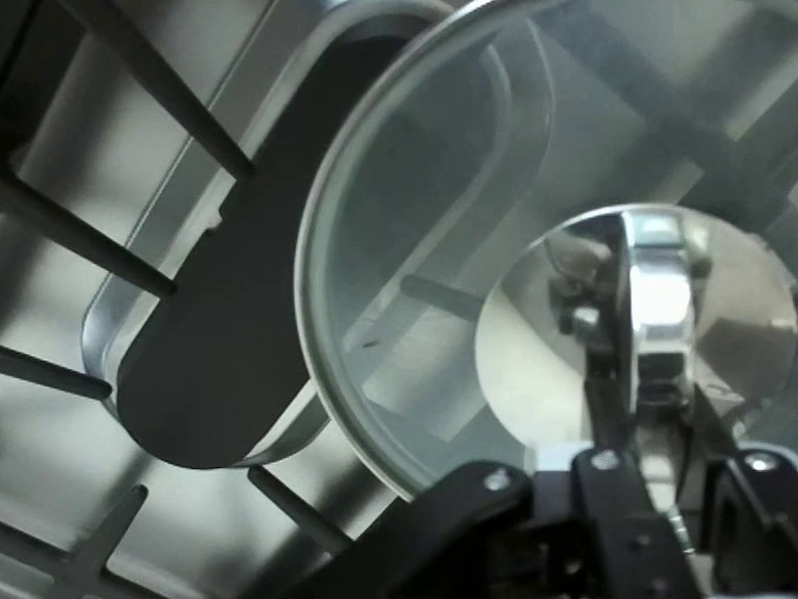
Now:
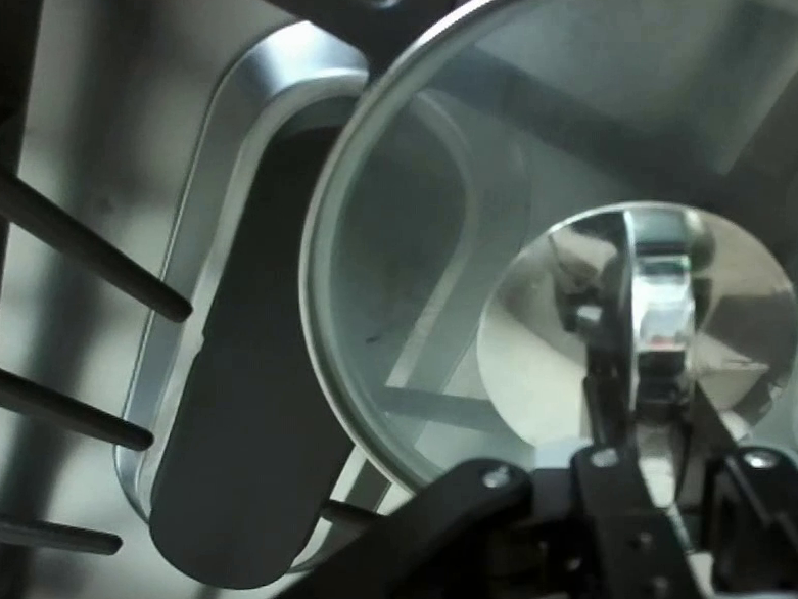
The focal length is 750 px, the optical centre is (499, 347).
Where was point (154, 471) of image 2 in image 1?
[127, 345]
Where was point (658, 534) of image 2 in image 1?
on the gripper
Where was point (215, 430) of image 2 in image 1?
[206, 306]
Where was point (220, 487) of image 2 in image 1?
[196, 363]
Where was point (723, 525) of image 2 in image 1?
on the gripper
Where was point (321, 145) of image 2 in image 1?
[379, 54]
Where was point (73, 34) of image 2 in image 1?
out of view
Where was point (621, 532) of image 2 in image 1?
on the gripper
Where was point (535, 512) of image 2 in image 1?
on the gripper
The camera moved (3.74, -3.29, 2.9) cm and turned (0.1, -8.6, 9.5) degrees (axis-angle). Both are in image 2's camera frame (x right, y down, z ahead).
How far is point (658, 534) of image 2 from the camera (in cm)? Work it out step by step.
Same point in image 1: it moves with the camera, so can't triangulate
Depth by eye ≈ 9.9 cm
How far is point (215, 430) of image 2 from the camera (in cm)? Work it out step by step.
Same point in image 1: (206, 306)
Lens distortion: small
With the camera's turn undone = (206, 306) rotated by (-0.1, 8.6, -9.5) degrees = (327, 347)
Disparity in x = 327 - 215 = 112 px
Pixels from centre = 327 - 499 = -172 px
Depth = (focal length · move right - pixels from centre · move ahead) / disparity = (750 · 3.74 - (-172) · 2.9) / 112 = (2805 - (-498.8)) / 112 = 3303.8 / 112 = 29.5 cm
